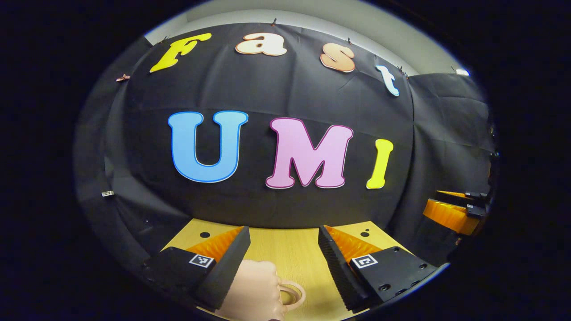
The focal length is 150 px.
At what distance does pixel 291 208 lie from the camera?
0.567 meters

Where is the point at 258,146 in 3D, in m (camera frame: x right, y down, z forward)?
(-0.108, -0.069, 0.502)

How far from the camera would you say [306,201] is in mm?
573

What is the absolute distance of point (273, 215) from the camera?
1.873 ft

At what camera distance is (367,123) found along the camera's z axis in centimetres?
55.5

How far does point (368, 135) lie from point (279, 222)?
592mm

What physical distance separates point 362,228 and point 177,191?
2.945ft

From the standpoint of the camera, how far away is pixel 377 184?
0.614 m

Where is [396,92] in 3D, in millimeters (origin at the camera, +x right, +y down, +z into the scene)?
(626, -470, 548)

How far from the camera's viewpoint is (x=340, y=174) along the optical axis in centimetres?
57.5

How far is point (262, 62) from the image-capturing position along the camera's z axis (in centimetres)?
42.0

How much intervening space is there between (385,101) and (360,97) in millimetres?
188

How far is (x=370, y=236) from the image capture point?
515mm

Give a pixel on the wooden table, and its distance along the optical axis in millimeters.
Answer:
(290, 251), 443 millimeters

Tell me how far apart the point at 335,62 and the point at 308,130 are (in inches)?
15.97

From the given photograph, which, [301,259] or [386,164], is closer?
[301,259]

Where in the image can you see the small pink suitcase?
[254, 292]

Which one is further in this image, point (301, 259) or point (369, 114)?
point (369, 114)
